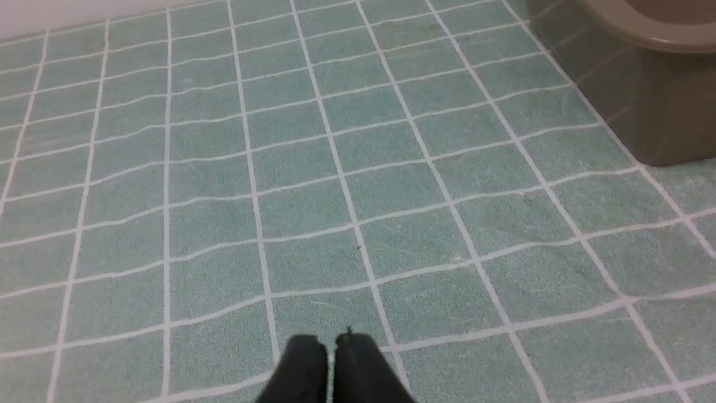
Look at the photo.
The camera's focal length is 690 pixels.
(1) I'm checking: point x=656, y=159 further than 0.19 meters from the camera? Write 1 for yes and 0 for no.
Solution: 1
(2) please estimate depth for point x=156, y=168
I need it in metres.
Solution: 0.390 meters
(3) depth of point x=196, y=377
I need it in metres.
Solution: 0.282 meters
